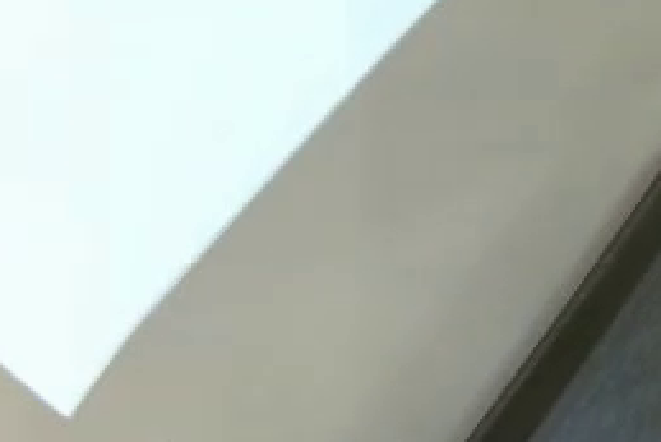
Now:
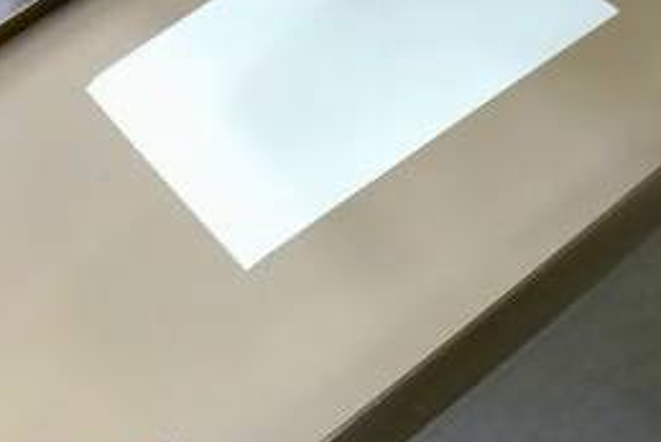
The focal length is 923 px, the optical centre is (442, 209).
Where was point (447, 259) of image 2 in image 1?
[367, 333]
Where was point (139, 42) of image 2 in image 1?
out of view
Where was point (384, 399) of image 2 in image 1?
out of view
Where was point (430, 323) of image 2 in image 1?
out of view
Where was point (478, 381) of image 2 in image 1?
out of view
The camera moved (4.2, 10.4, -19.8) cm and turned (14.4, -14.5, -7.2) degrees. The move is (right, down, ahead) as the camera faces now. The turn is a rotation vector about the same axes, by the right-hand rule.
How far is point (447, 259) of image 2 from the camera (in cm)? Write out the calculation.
Same point in image 1: (367, 333)
Lens distortion: small
Corrected for the turn = (367, 333) rotated by (-14.4, 14.5, 7.2) degrees = (574, 590)
Shift in y = 590 − 259 = 331 px
Pixels from centre = 590 − 209 = 381 px
Depth = (focal length × move down − pixels from centre × move ahead) ÷ shift = (923 × 10.4 − 381 × (-19.8)) ÷ 331 = (9599.2 − (-7543.8)) ÷ 331 = 17143 ÷ 331 = 51.8 cm
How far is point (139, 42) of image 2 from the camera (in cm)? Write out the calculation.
Same point in image 1: out of view, so can't triangulate
Estimated depth ≈ 64.2 cm
